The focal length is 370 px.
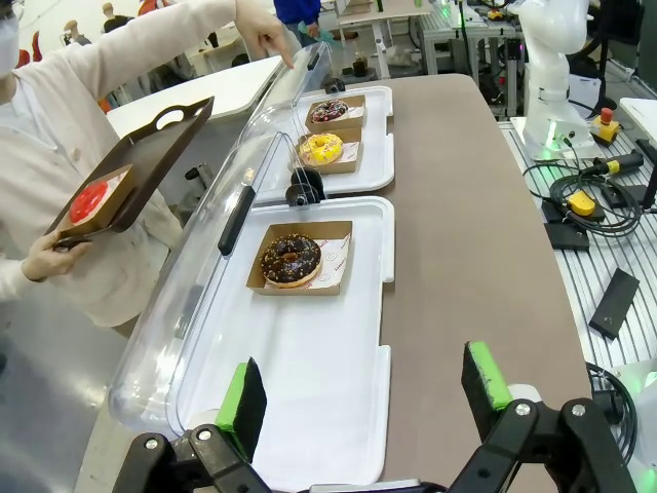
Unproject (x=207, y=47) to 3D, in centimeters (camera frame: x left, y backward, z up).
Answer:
(132.5, -353.4, 224.9)

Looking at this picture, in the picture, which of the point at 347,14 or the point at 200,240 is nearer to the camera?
the point at 200,240

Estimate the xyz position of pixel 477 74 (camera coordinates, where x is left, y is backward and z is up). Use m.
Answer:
(-1.175, -2.530, 1.390)

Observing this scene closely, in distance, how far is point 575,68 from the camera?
1791mm

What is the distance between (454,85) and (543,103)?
253mm

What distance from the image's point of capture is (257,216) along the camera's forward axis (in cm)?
65.2

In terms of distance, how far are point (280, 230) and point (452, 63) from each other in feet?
10.57

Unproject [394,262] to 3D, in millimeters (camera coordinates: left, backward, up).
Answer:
(-98, -541, -16)

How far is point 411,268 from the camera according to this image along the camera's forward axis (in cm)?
52.6

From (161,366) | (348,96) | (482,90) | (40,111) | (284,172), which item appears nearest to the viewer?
(161,366)

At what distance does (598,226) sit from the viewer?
62.1 cm

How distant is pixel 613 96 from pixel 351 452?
12.005 feet

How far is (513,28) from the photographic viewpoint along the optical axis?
1813 mm

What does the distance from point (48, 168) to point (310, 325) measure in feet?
1.63

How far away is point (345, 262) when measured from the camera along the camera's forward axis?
542mm

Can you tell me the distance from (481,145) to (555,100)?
1.018ft

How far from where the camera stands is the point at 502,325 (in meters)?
0.43

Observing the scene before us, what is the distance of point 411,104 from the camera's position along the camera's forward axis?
0.88 metres

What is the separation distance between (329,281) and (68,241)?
37.6cm

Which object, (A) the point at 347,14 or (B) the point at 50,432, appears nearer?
(B) the point at 50,432

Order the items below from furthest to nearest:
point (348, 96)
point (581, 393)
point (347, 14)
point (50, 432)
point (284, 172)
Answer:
point (347, 14) → point (50, 432) → point (348, 96) → point (284, 172) → point (581, 393)

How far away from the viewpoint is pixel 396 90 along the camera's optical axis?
37.41 inches

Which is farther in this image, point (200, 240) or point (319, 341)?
point (319, 341)
